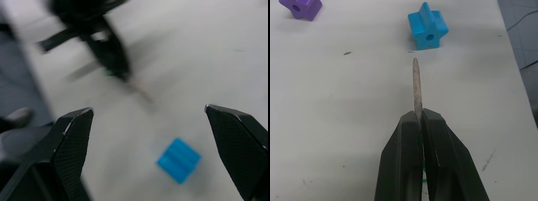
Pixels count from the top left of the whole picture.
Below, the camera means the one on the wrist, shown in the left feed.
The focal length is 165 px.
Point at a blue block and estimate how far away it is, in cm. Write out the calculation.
Pixel: (179, 160)
Edges: (167, 173), (190, 147)
Apparent size = sqrt((190 - 167)^2 + (173 - 147)^2) = 35 px
Actual size ≈ 3.0 cm
Depth = focal length * actual size / apparent size = 165 * 3.0 / 35 = 14.1 cm
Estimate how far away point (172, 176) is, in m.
0.137
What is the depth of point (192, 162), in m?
0.137
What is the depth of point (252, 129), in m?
0.067
